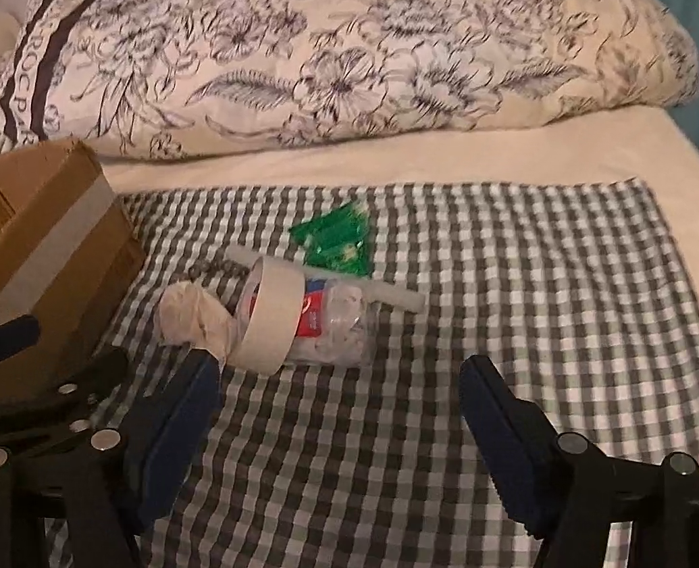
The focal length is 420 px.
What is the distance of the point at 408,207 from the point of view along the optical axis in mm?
374

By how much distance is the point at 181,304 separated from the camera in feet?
1.00

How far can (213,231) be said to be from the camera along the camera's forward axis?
0.42 metres

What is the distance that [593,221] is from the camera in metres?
0.33

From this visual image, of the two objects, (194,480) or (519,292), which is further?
(519,292)

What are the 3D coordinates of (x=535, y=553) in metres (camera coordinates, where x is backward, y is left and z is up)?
(-0.188, -0.107, -0.159)

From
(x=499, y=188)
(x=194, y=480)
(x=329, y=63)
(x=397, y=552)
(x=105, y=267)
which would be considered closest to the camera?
(x=397, y=552)

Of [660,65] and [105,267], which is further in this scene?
[660,65]

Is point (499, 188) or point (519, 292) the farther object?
point (499, 188)

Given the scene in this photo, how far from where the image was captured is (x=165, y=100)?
441 mm

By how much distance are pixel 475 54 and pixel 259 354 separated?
1.263 ft

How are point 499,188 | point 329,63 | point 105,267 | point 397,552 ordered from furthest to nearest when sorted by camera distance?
point 329,63, point 499,188, point 105,267, point 397,552

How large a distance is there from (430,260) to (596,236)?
15.3 cm

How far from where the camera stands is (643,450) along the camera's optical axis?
0.677 ft

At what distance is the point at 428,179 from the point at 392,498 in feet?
0.98

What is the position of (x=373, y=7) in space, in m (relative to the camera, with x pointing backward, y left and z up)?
(-0.427, -0.031, 0.334)

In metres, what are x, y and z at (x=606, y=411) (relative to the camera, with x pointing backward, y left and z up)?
(-0.232, -0.172, -0.089)

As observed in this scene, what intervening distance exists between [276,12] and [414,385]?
448mm

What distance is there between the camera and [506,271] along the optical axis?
315 mm

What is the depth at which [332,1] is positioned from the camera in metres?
0.44

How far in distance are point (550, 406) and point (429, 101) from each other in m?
0.34

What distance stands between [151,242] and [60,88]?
30.7 centimetres

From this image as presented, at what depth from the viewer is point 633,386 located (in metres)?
0.23
